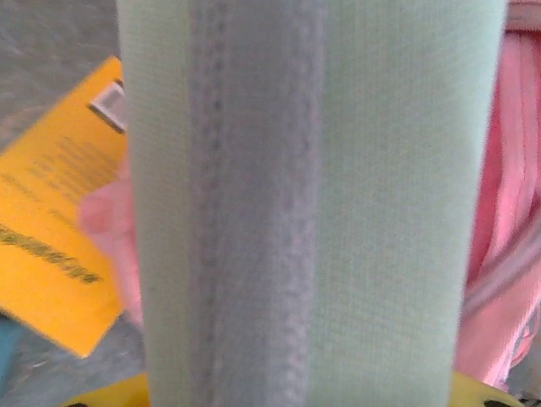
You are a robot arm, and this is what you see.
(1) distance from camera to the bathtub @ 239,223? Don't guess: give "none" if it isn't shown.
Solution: none
